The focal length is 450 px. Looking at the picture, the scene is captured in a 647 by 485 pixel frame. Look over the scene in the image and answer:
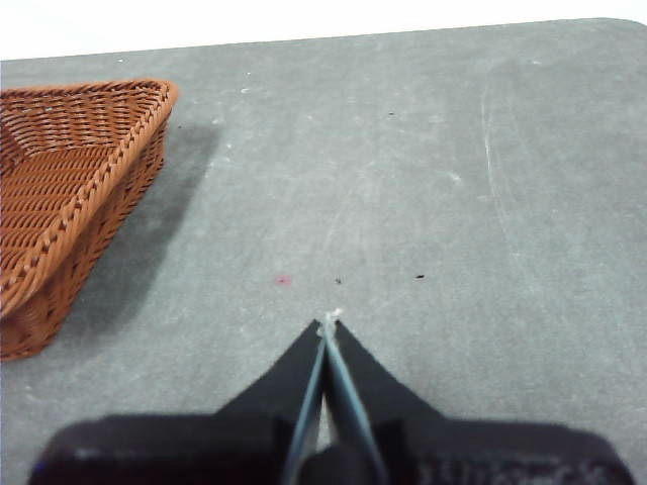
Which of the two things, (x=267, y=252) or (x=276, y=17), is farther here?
(x=276, y=17)

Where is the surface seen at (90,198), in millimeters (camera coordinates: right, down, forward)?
(-140, -25, 265)

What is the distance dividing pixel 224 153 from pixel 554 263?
29.4cm

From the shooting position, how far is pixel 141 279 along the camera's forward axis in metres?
0.304

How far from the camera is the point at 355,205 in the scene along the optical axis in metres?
0.352

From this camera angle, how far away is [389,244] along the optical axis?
1.034ft

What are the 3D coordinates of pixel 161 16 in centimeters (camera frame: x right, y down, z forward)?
(-24.7, -32.7, 66.6)

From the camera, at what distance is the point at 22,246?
32.9 centimetres

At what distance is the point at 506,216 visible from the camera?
329 mm

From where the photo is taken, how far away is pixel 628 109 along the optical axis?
0.440m

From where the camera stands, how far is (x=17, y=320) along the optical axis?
22.7cm

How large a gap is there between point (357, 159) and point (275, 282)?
0.530ft

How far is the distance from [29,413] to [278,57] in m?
0.530

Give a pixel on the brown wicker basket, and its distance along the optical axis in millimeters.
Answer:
[60,192], 382 millimeters

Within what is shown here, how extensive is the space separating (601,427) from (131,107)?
417 millimetres

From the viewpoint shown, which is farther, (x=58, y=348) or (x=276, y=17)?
(x=276, y=17)

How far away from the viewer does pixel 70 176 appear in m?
0.402
